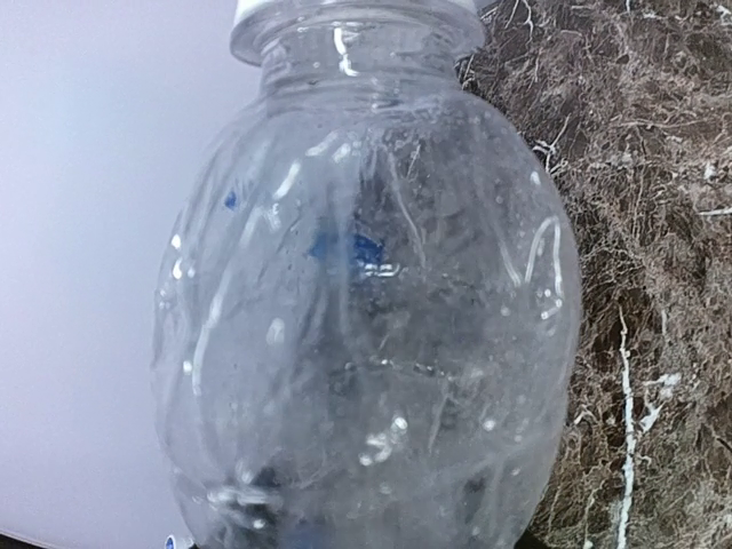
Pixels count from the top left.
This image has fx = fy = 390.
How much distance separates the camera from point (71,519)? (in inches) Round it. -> 16
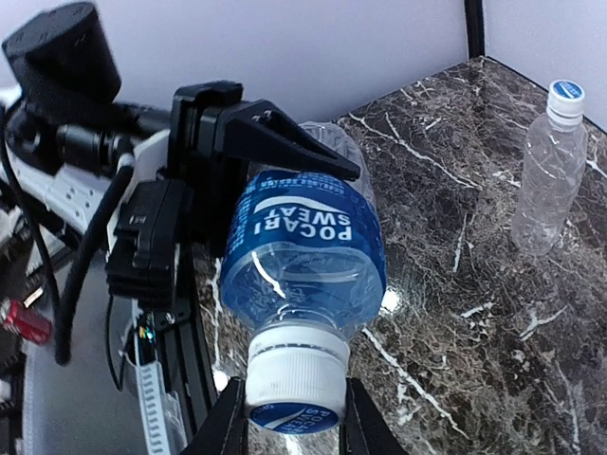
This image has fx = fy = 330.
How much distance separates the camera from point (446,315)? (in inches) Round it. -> 13
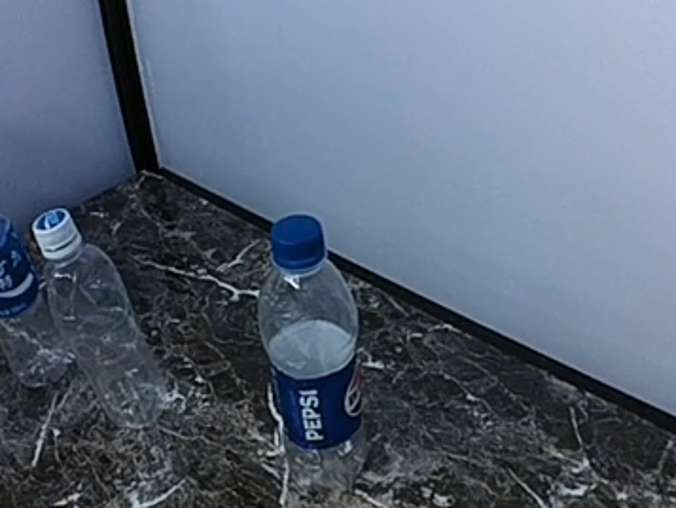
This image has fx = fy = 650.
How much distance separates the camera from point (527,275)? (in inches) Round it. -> 23
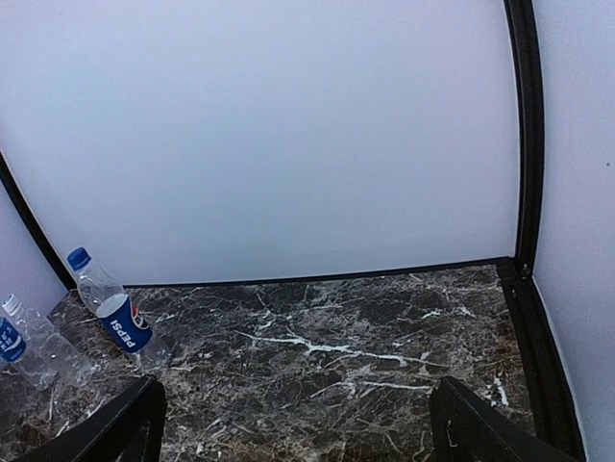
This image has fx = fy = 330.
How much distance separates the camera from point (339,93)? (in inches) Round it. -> 17
